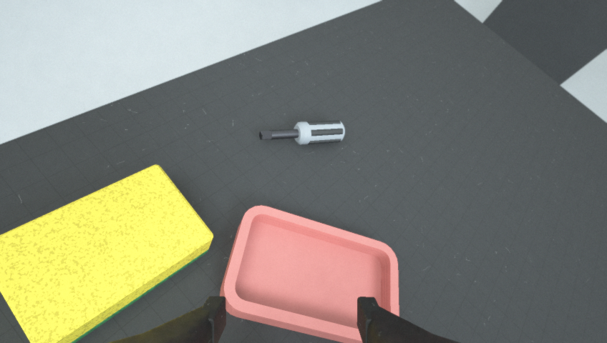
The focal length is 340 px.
- nearer item, the sponge at pixel (x=98, y=256) vs the screwdriver at pixel (x=309, y=132): sponge
- nearer item, the spot at pixel (x=394, y=257) vs the spot at pixel (x=281, y=8): spot at pixel (x=394, y=257)
- nearer item, the tray at pixel (x=306, y=274) vs the spot at pixel (x=443, y=206): tray at pixel (x=306, y=274)
- nearer item, the spot at pixel (x=432, y=156) vs the spot at pixel (x=70, y=198): spot at pixel (x=70, y=198)
- nearer item, the spot at pixel (x=85, y=324) vs the spot at pixel (x=217, y=214): spot at pixel (x=85, y=324)
- real distance the sponge at pixel (x=98, y=256) to the spot at pixel (x=85, y=324) (millimeters): 37
